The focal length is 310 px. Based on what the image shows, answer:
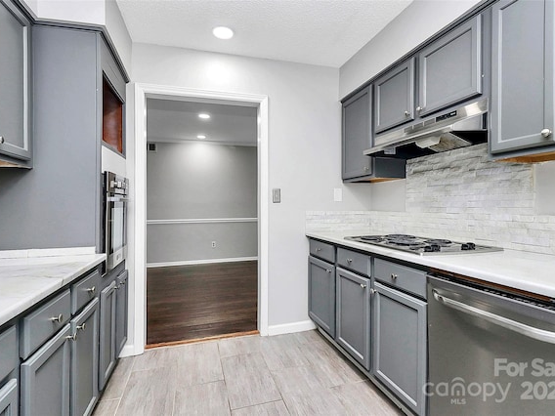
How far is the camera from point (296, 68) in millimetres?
2915

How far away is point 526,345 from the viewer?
1050mm

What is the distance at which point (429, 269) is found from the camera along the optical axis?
1480mm

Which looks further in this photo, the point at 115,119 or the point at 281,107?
the point at 281,107

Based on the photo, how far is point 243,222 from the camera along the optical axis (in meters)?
6.54

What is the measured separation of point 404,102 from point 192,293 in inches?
133

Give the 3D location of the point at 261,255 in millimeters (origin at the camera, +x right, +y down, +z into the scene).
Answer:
(-146, 432, 2839)

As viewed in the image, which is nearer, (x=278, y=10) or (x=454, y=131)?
(x=454, y=131)

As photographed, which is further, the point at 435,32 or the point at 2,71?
the point at 435,32

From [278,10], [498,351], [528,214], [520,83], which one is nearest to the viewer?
[498,351]

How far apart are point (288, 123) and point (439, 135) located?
1.44 m

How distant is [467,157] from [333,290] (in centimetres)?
133

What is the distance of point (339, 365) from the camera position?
2264 mm

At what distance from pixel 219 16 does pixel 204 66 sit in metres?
0.55

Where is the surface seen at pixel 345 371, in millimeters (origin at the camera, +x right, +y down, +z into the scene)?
(480, 1153, 2182)

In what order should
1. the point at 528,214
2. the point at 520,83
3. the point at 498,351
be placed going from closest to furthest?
1. the point at 498,351
2. the point at 520,83
3. the point at 528,214

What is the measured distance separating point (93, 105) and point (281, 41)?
1532 millimetres

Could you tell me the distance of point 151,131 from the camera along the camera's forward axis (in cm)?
536

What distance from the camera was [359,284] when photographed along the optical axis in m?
2.05

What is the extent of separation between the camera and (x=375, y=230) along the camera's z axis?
9.77ft

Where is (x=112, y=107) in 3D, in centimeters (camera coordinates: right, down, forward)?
(-125, -76, 237)

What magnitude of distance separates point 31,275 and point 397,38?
8.37 ft

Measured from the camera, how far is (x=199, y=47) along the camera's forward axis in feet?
8.60
